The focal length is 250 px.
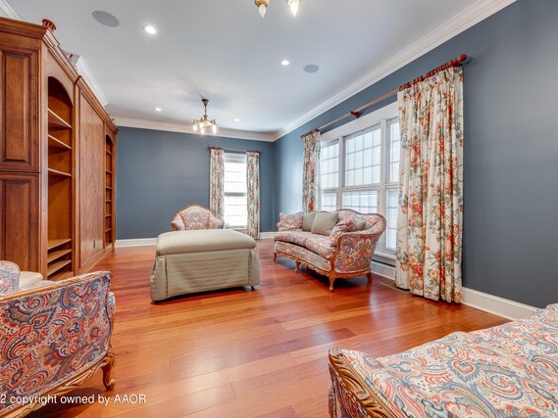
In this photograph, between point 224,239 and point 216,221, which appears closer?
point 224,239

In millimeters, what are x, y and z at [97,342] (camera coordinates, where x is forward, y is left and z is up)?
(1199, 858, -632)

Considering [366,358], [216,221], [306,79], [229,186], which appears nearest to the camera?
[366,358]

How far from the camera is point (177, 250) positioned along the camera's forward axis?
2.55 metres

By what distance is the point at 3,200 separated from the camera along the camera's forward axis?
2095 millimetres

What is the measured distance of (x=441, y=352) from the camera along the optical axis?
2.67ft

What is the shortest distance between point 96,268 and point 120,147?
3.02 metres

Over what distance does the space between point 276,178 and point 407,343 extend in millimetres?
5447

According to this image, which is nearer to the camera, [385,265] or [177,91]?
[385,265]

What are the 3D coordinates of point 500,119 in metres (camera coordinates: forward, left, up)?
(2.19, -1.99, 0.80)

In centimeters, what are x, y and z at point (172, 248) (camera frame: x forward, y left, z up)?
(253, 107, -39)

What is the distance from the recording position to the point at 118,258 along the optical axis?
14.5 feet

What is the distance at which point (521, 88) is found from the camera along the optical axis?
205 centimetres

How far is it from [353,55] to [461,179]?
6.48 feet

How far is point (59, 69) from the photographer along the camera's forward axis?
260 cm

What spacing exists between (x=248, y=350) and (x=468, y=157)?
8.77ft

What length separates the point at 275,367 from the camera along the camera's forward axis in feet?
5.03

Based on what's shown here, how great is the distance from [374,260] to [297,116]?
3.38 meters

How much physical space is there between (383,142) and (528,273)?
84.3 inches

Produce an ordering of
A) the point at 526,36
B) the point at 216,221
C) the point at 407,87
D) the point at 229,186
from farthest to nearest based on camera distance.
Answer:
the point at 229,186 → the point at 216,221 → the point at 407,87 → the point at 526,36

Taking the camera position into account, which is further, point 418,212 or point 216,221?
point 216,221

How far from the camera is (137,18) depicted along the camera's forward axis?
252cm

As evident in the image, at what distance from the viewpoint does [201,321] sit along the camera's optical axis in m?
2.14
